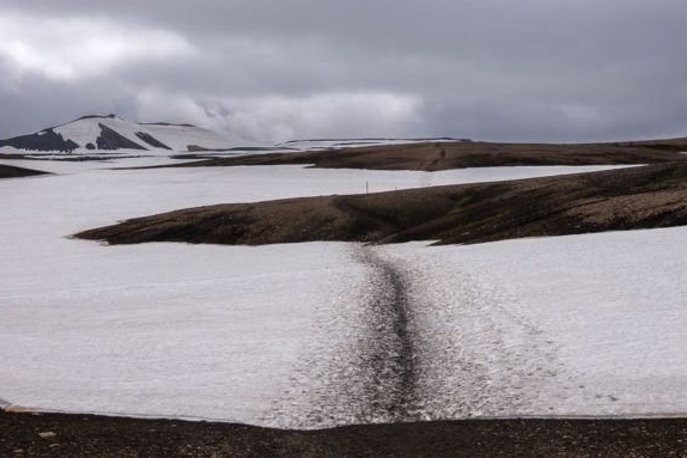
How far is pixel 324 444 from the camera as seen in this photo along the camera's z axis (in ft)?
47.5

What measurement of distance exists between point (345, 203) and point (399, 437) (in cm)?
4914

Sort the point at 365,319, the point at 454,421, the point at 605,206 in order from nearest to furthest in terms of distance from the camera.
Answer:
the point at 454,421
the point at 365,319
the point at 605,206

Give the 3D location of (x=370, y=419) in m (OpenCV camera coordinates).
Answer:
(0.61, 4.26, 16.05)

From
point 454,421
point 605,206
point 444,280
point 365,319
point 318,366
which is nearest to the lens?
point 454,421

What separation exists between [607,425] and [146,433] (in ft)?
31.2

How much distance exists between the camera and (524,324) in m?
23.5

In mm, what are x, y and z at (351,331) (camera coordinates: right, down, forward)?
(272, 3456, 23866)

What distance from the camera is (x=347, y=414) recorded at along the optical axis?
53.8 ft

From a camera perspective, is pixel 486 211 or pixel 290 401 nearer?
pixel 290 401

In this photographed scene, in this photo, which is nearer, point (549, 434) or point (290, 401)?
point (549, 434)

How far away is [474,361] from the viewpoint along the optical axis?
65.4 ft

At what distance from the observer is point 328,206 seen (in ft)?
205

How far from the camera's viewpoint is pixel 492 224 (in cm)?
5052

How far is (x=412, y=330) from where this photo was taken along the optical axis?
24261 millimetres

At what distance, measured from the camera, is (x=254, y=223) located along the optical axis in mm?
59611

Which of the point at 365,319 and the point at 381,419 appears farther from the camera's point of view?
the point at 365,319

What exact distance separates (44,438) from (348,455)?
6.30m

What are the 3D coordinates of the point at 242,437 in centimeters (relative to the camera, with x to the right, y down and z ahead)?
(-209, 429, 1482)

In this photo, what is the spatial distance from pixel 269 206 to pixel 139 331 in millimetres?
40104

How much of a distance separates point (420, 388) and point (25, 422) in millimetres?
9313

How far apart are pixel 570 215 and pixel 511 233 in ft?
16.2

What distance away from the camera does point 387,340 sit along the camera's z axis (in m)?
23.0
